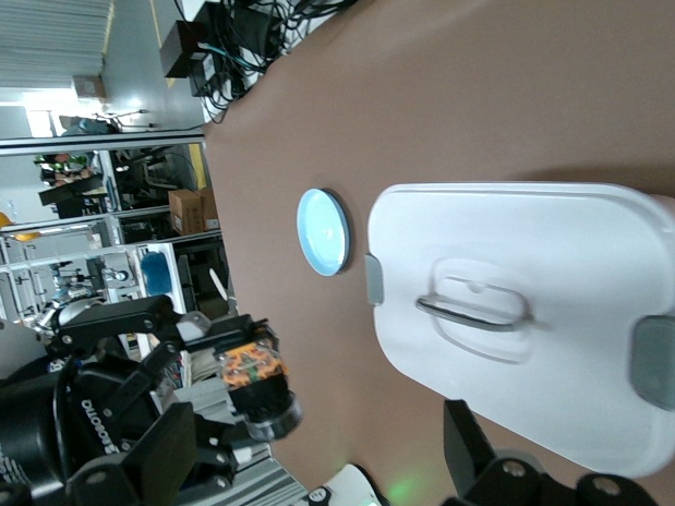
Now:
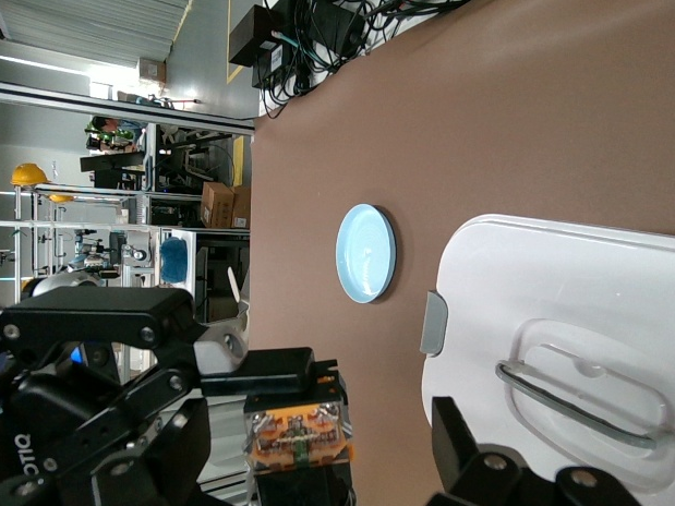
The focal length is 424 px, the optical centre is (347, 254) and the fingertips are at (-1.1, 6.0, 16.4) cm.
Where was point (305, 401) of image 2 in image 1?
[247, 342]
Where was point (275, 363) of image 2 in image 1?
[227, 326]
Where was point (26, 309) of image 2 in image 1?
[71, 324]
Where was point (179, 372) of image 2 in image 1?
[172, 342]
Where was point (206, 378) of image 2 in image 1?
[188, 343]
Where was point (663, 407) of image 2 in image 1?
[521, 302]
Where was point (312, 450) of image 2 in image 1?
[258, 370]
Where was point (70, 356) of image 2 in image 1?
[103, 349]
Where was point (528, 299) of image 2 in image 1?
[431, 245]
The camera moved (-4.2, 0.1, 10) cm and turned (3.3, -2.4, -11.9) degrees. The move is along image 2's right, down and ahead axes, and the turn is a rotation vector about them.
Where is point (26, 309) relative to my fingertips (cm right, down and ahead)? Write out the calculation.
In image 1: (71, 324)
Lens distortion: small
Without the rotation = (71, 324) rotated by (-3.3, 2.4, 11.9) degrees = (83, 291)
Parallax in x = 83 - 26 = 57 px
Pixels from centre = 83 - 347 = -264 px
Depth = (focal length × move right - pixels from centre × move ahead) / parallax = (424 × (-4.2) - (-264) × 10) / 57 = (-1780.8 - (-2640)) / 57 = 859.2 / 57 = 15.1 cm
Right of the camera ≈ -11.6 cm
Down from the camera ≈ 2.0 cm
From the fingertips = (right, down, depth) - fingertips = (-11.6, 2.0, 15.1) - (-1.1, 6.0, 16.4) = (-10.5, -4.0, -1.3) cm
Between the fingers? no
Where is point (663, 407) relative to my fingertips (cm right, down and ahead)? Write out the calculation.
In image 1: (521, 302)
Lens distortion: small
Without the rotation = (521, 302) rotated by (-3.3, 2.4, 11.9) degrees = (527, 366)
Parallax in x = 527 - 663 = -136 px
Pixels from centre = 527 - 347 = 180 px
Depth = (focal length × move right - pixels from centre × move ahead) / parallax = (424 × (-4.2) - 180 × 10) / (-136) = (-1780.8 - 1800) / (-136) = -3580.8 / (-136) = 26.3 cm
Right of the camera ≈ 19.9 cm
Down from the camera ≈ 9.6 cm
From the fingertips = (right, down, depth) - fingertips = (19.9, 9.6, 26.3) - (-1.1, 6.0, 16.4) = (21.0, 3.6, 9.9) cm
Between the fingers? no
